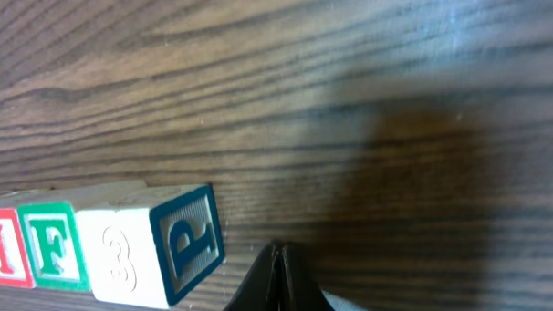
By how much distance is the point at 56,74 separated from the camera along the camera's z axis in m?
0.128

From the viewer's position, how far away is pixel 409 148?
0.262ft

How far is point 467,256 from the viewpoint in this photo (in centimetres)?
7.9

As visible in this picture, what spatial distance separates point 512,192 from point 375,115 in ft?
0.126

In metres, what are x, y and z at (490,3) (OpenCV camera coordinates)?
(0.050, -0.036, 0.069)

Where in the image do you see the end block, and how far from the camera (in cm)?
(125,254), 8.3 cm

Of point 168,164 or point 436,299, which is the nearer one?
point 436,299

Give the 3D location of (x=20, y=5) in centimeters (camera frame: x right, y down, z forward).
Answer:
(-11.4, -6.6, 13.0)

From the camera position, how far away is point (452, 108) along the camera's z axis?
0.075m

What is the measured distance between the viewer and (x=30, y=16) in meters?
0.129

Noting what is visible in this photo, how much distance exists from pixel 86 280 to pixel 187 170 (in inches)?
1.81

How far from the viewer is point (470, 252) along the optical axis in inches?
3.08

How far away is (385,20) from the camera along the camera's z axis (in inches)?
3.05

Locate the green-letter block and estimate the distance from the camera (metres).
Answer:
(51, 247), 0.096 metres

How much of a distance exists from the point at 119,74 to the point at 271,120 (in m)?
0.067

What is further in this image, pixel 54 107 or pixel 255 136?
pixel 54 107

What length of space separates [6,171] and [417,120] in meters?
0.194

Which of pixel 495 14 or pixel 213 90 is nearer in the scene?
pixel 495 14

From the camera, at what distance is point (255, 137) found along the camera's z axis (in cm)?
9.7
